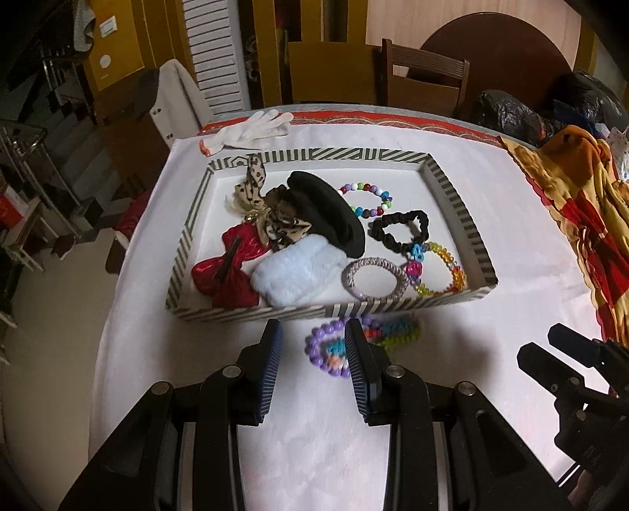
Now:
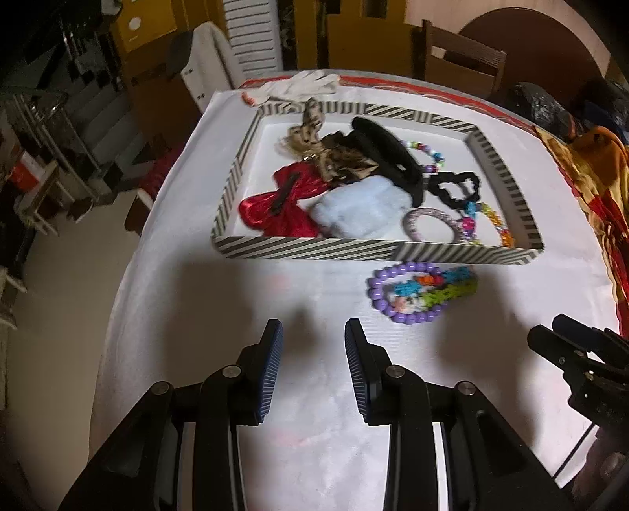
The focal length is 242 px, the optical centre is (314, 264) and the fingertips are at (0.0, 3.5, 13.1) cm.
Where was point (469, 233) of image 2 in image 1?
[414, 278]
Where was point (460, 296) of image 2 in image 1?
[399, 346]
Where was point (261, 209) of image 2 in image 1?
[209, 275]
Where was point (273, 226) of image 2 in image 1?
[218, 293]
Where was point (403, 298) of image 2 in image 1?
[336, 356]
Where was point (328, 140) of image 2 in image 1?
[271, 197]
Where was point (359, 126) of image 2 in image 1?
[296, 183]
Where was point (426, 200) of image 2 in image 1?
[368, 249]
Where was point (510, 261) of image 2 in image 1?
[460, 300]
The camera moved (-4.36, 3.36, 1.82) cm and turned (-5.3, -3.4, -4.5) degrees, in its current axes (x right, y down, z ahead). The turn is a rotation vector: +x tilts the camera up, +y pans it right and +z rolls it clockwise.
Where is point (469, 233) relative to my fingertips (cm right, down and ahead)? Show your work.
Match in image 1: (414, 278)
Lens distortion: too large to triangulate
Depth by eye ≈ 21.3 cm
Right of the camera ≈ 16.1 cm
Down from the camera ≈ -3.2 cm
Offset = (right, down, depth) - fingertips = (16.1, -3.2, 21.3) - (0.0, 3.5, 13.1) = (16.1, -6.7, 8.2) cm
Between the fingers? no
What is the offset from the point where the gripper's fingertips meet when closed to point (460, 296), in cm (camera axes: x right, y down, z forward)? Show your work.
Match in image 1: (399, 346)
Lens distortion: too large to triangulate
Depth by eye ≈ 18.7 cm
Right of the camera ≈ 13.0 cm
Down from the camera ≈ 2.8 cm
Offset = (right, down, depth) - fingertips = (13.0, 2.8, 18.7) - (0.0, 3.5, 13.1) = (13.0, -0.7, 5.6) cm
Between the fingers? no
